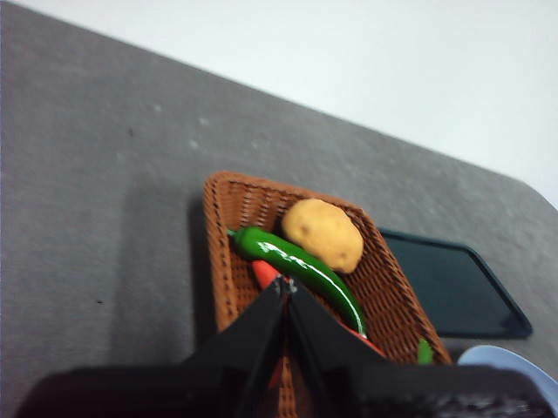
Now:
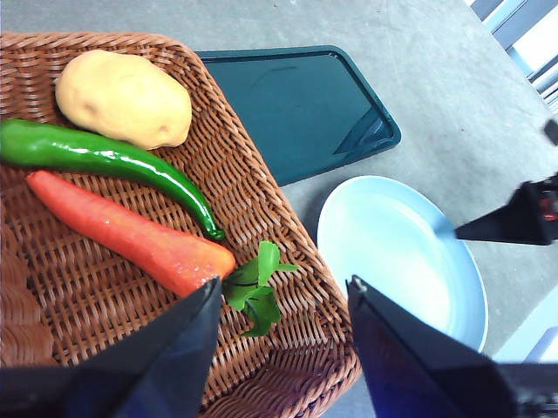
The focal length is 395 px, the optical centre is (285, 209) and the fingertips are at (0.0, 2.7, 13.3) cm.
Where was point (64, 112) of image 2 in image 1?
[285, 229]
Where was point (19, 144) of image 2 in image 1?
[252, 240]
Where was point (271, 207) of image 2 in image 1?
[420, 332]
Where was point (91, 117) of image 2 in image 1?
[302, 235]
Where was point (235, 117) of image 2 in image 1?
[395, 261]
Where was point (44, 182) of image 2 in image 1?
[264, 267]
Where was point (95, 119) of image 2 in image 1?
[304, 237]
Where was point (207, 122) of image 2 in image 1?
[371, 261]
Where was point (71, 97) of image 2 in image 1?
[295, 220]
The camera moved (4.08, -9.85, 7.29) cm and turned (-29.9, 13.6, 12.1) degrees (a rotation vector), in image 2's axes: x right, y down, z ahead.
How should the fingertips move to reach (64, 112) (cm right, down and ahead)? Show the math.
Match in image 1: (285, 229)
Lens distortion: small
Without the rotation = (285, 229) rotated by (29.9, -13.6, -12.1) degrees = (162, 16)
Parallax in x = 162 - 64 = 98 px
Pixels from centre = 162 - 285 = -123 px
Depth = (focal length * move right - pixels from centre * move ahead) / parallax = (395 * 4.08 - (-123) * 7.29) / 98 = (1611.6 - (-896.67)) / 98 = 2508.27 / 98 = 25.6 cm
Right of the camera ~ -14.2 cm
Down from the camera ~ -6.2 cm
Offset = (right, down, depth) - fingertips = (-14.2, -6.2, 25.6) - (0.0, 2.7, 13.3) = (-14.2, -8.9, 12.3) cm
Between the fingers? no
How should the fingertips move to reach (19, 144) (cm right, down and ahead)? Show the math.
Match in image 1: (252, 240)
Lens distortion: small
Without the rotation = (252, 240) rotated by (29.9, -13.6, -12.1) degrees = (128, 37)
Parallax in x = 128 - 19 = 109 px
Pixels from centre = 128 - 285 = -157 px
Depth = (focal length * move right - pixels from centre * move ahead) / parallax = (395 * 4.08 - (-157) * 7.29) / 109 = (1611.6 - (-1144.53)) / 109 = 2756.13 / 109 = 25.3 cm
Right of the camera = (x - centre x) * depth / focal length = (19 - 285) * 25.3 / 395 = -17.0 cm
Down from the camera = (y - centre y) * depth / focal length = (144 - 209) * 25.3 / 395 = -4.2 cm
Offset = (right, down, depth) - fingertips = (-17.0, -4.2, 25.3) - (0.0, 2.7, 13.3) = (-17.0, -6.9, 12.0) cm
Between the fingers? no
